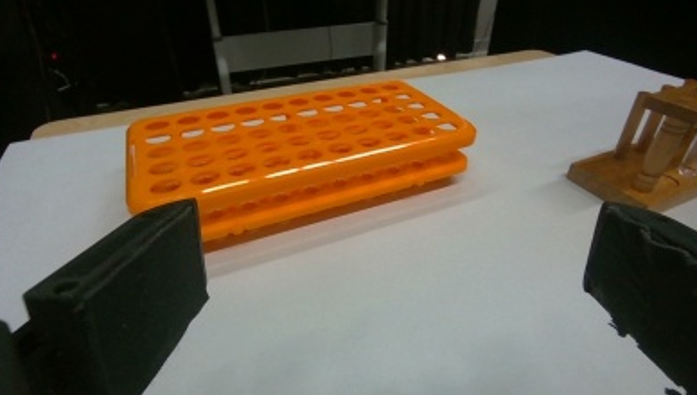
- Compared with point 148,54, is point 264,110 farther from the camera? True or false?
- False.
- is point 279,105 further away than 0.2 m from cam
True or false?
- True.
- How far away from the viewer does point 635,325 sit?
- 0.071 m.
- Point 52,117 and point 282,33: which of them is farther from the lens?
- Point 282,33.
- Find the real distance, not the image one, between point 635,325 and point 52,117.
- 1.600 m.
